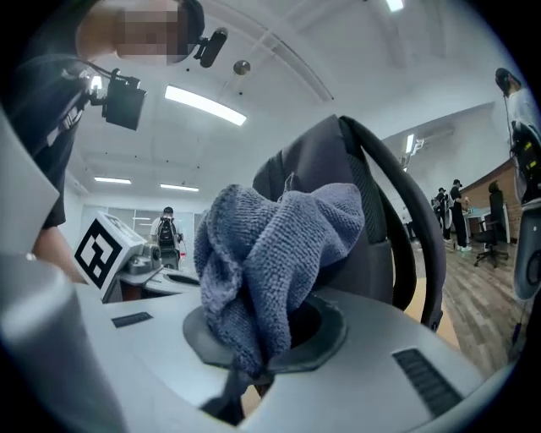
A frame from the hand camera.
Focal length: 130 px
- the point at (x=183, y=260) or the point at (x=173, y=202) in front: point at (x=183, y=260)
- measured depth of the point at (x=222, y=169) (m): 4.37
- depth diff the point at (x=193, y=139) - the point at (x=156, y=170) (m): -0.62
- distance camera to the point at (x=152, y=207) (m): 3.82
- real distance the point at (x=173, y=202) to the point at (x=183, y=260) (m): 4.90
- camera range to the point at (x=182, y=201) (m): 4.61
